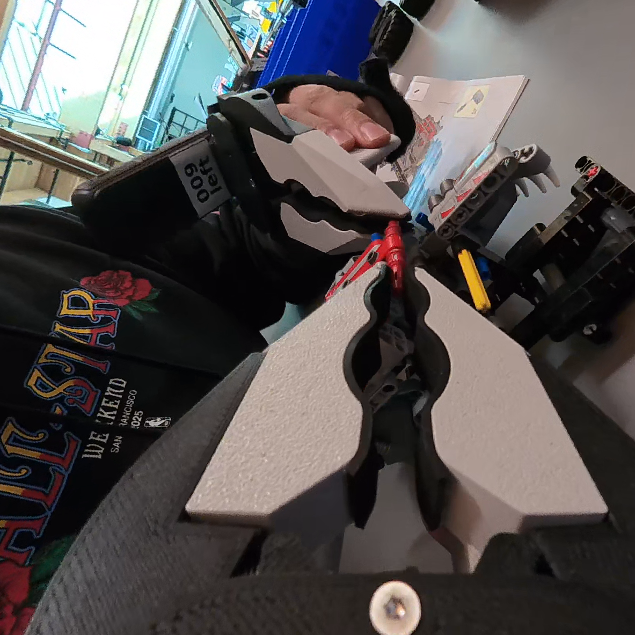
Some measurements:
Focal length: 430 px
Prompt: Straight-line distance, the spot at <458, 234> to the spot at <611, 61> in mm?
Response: 137 mm.

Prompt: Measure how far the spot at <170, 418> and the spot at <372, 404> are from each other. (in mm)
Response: 182 mm.

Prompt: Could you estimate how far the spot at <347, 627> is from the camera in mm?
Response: 49 mm.

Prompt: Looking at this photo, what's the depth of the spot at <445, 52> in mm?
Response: 389 mm.

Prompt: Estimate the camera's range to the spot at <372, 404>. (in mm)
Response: 181 mm.

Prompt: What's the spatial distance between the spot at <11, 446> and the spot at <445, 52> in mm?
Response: 447 mm.

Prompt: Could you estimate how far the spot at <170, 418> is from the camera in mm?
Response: 317 mm.

